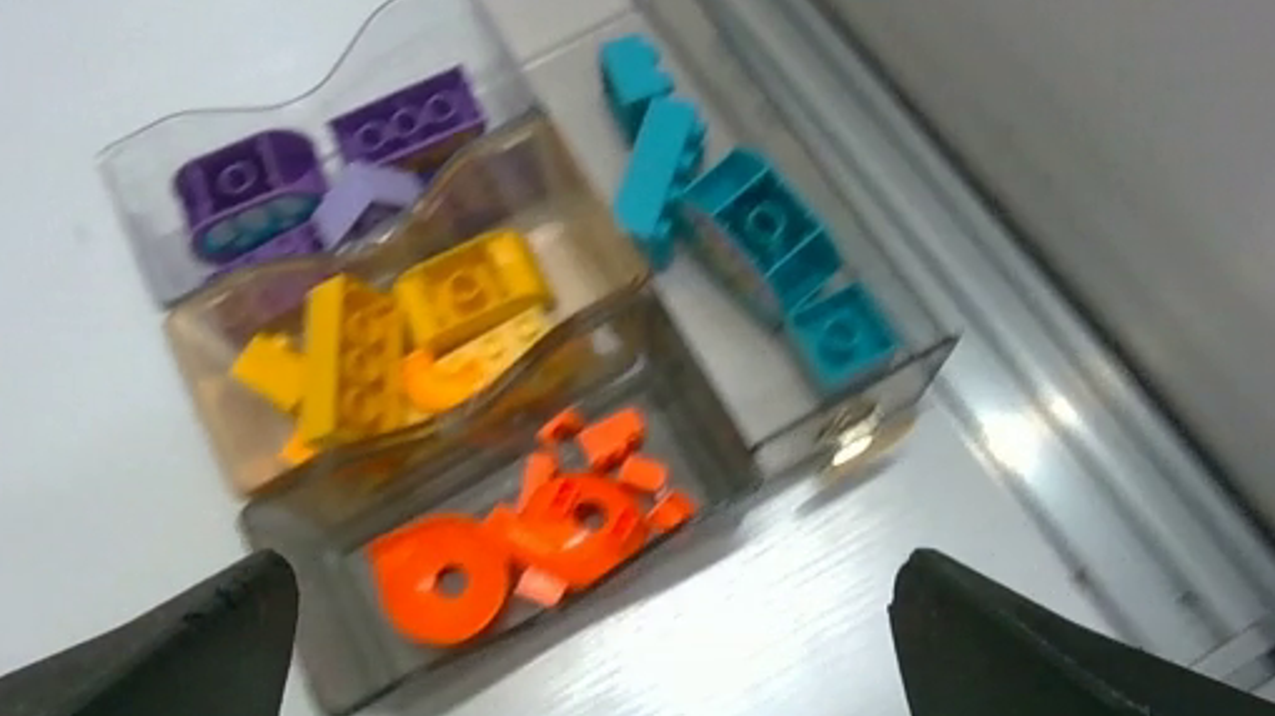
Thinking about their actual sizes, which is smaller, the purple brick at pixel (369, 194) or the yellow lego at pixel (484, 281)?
The purple brick
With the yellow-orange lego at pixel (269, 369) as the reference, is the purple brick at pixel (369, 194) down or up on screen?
Up
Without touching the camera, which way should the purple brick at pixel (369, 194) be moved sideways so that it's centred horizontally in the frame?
Right
